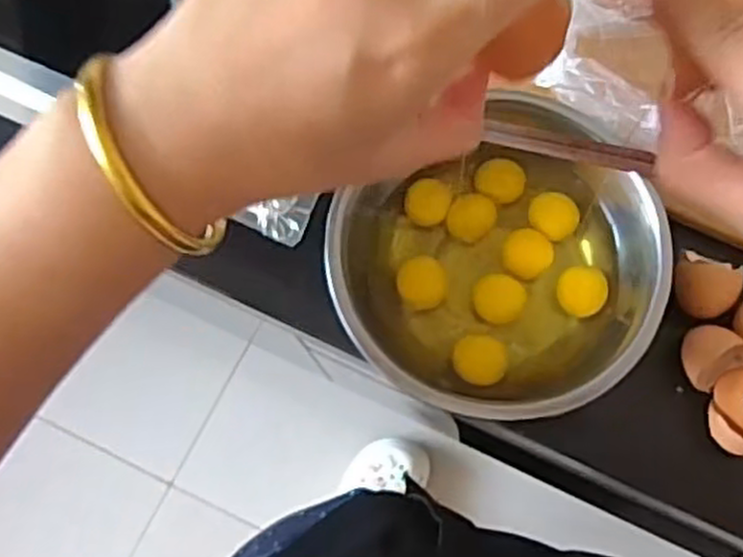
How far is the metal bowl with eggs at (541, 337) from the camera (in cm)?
49.4
